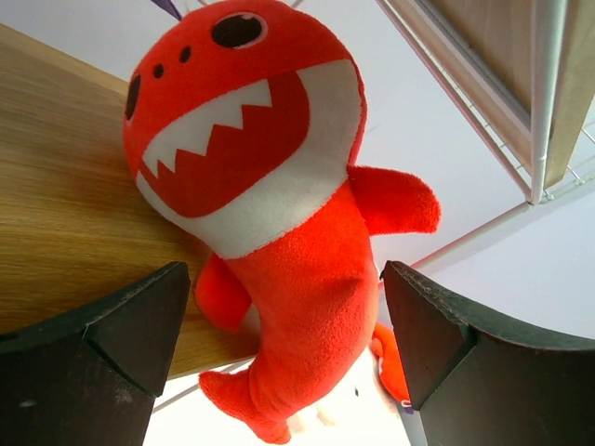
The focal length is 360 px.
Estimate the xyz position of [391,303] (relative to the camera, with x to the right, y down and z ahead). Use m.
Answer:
(0.035, 0.029, 0.140)

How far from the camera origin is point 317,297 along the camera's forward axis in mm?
150

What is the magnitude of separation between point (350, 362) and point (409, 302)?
64 millimetres

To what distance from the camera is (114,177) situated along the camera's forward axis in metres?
0.180

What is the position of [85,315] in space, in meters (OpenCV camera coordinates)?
(-0.053, 0.022, 0.089)

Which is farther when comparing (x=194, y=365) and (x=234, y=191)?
(x=194, y=365)

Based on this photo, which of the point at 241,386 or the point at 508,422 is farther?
the point at 241,386

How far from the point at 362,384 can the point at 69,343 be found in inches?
29.94

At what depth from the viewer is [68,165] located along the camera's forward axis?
16.3cm

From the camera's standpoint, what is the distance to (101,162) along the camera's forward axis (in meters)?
0.179

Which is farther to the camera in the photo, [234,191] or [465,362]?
[234,191]

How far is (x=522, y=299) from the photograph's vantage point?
781 mm

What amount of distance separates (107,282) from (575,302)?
2.843ft

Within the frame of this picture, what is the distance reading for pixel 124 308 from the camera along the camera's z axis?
3.77 inches

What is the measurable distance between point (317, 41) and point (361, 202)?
0.068 meters

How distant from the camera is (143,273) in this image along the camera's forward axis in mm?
162

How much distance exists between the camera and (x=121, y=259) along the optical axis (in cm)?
15.7

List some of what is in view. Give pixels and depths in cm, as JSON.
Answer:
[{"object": "wooden board", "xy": [57, 204], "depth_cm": 14.8}, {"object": "red shark", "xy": [270, 214], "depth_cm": 14.0}]
